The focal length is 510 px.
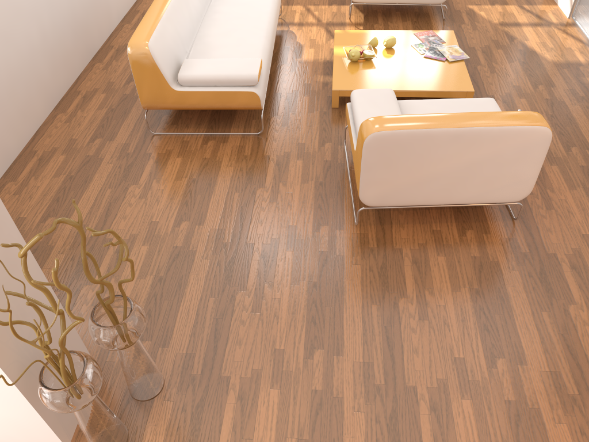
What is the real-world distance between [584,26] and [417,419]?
404 cm

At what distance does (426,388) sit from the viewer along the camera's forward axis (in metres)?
2.16

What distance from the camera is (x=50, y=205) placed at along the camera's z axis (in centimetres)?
308

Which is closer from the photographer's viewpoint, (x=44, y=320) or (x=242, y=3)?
(x=44, y=320)

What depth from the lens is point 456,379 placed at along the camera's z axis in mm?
2185

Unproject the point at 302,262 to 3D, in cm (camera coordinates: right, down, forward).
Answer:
(4, 22, 269)

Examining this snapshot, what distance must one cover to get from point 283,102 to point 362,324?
204 cm

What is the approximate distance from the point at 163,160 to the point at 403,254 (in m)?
1.69

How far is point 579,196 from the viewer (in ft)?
9.82

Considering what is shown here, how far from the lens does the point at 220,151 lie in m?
3.42

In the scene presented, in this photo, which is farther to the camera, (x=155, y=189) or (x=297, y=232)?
(x=155, y=189)

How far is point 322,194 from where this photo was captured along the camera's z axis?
3071 millimetres

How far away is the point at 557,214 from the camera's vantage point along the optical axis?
2.89 m

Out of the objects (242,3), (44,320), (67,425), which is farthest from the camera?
(242,3)

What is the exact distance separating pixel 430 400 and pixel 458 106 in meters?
1.78

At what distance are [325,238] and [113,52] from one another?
9.69 feet

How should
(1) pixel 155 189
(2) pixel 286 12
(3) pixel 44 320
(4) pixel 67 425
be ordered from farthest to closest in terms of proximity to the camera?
(2) pixel 286 12
(1) pixel 155 189
(4) pixel 67 425
(3) pixel 44 320

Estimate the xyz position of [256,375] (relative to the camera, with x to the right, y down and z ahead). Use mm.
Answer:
(-164, 674, 2226)

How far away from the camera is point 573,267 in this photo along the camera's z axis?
2609 mm

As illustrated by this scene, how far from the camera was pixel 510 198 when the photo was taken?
2.69 metres

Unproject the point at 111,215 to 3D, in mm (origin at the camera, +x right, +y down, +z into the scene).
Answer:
(-1076, -32, 2996)

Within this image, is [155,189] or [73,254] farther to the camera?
[155,189]

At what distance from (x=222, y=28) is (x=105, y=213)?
181cm
